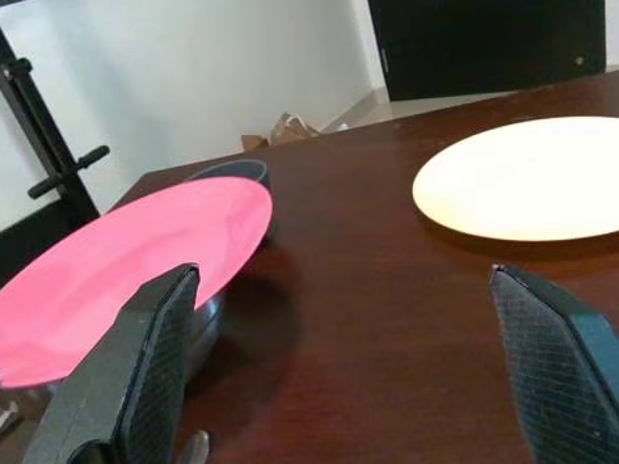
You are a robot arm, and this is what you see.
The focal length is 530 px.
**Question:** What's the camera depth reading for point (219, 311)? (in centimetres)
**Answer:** 35.1

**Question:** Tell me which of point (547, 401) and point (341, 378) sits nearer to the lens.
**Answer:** point (547, 401)

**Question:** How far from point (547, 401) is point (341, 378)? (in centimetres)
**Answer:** 23.6

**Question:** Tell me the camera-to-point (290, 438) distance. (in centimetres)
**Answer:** 28.8

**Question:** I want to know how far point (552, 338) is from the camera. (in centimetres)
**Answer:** 8.7

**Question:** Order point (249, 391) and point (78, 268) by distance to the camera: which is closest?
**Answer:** point (249, 391)

